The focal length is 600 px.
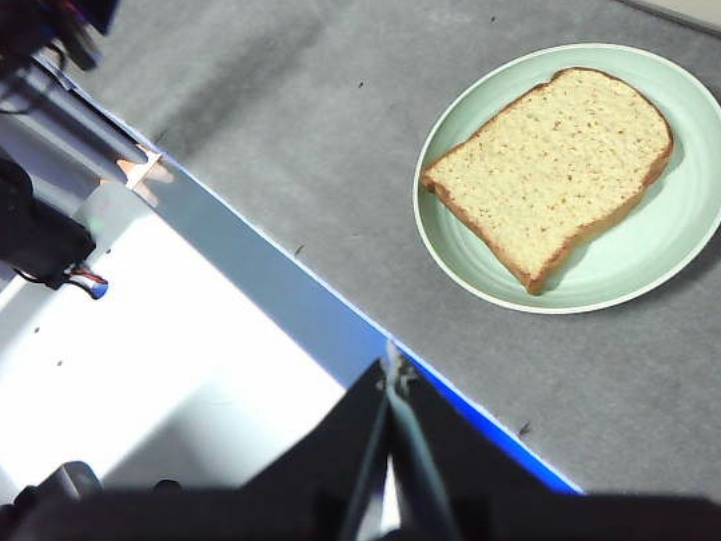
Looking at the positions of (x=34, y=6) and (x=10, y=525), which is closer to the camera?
(x=34, y=6)

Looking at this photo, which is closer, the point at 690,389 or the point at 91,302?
the point at 690,389

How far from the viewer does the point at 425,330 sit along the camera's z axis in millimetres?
401

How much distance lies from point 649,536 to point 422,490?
42mm

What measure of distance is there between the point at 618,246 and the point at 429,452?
31.5 centimetres

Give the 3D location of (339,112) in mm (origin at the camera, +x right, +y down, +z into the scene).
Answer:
(-17, -133, 505)

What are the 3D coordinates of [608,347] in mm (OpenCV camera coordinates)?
(146, 46, 349)

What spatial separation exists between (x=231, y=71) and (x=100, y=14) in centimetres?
17.8

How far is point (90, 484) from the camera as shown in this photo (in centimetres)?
45.0

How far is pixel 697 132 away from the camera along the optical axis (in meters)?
0.361

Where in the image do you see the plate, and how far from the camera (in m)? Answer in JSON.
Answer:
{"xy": [682, 225], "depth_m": 0.351}

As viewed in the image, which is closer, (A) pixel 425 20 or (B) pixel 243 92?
(A) pixel 425 20

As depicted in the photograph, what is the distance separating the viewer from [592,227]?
362mm

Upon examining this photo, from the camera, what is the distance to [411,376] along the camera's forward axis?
119 millimetres

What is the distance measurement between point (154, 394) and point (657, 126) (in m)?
0.405

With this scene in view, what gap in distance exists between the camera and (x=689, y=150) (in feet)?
1.195

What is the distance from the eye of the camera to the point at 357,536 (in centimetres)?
8.7

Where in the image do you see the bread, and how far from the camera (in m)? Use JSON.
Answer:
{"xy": [552, 170], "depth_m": 0.381}

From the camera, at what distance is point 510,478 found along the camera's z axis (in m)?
0.082
